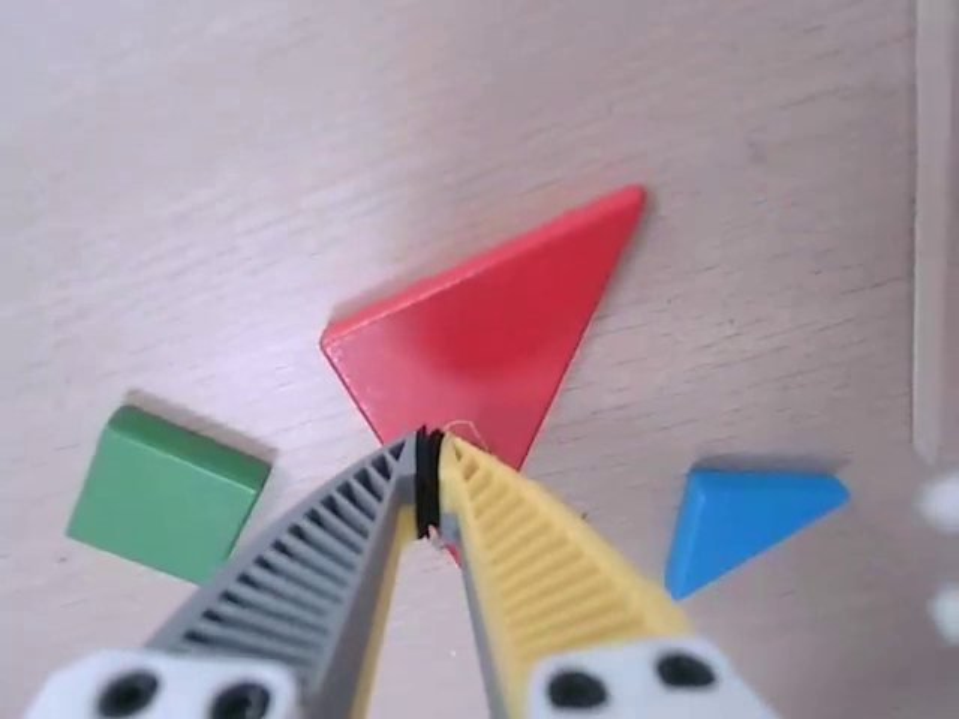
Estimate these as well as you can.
If you crop this photo from the top edge downward, is the green square the last of the two to be cut away, compared with the red triangle seen at x=481, y=324? Yes.
One person says the green square is left of the small blue triangle seen at x=742, y=508 in the camera view; another says right. Which word did the mistaken person use: right or left? Right.
To carry the red triangle seen at x=481, y=324 over to the small blue triangle seen at x=742, y=508, should the arm head toward the left side of the frame? No.
If the green square should be pushed away from the red triangle seen at x=481, y=324, do the fingers go on its right or left side in the camera image? Right.
If the items were listed from top to bottom as they appear in the image, would the red triangle seen at x=481, y=324 come before the green square? Yes.
